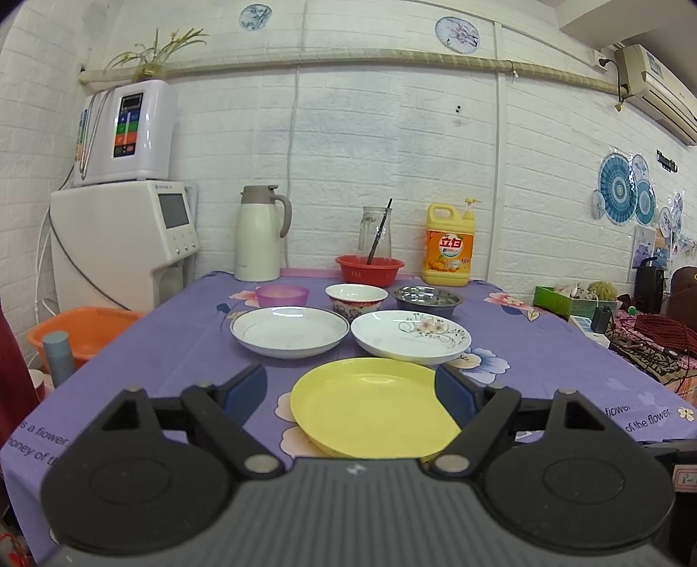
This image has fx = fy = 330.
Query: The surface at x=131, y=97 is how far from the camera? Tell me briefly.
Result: From the viewpoint of this photo, the surface at x=131, y=97 is 595 mm away.
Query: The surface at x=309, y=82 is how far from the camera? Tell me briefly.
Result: From the viewpoint of this photo, the surface at x=309, y=82 is 844 mm away.
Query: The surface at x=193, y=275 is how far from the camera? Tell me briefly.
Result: From the viewpoint of this photo, the surface at x=193, y=275 is 949 mm away.
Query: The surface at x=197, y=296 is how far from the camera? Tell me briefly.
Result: From the viewpoint of this photo, the surface at x=197, y=296 is 657 mm away.
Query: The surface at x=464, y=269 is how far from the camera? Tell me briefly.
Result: From the viewpoint of this photo, the surface at x=464, y=269 is 917 mm away.
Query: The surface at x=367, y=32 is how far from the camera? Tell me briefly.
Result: From the viewpoint of this photo, the surface at x=367, y=32 is 811 mm away.
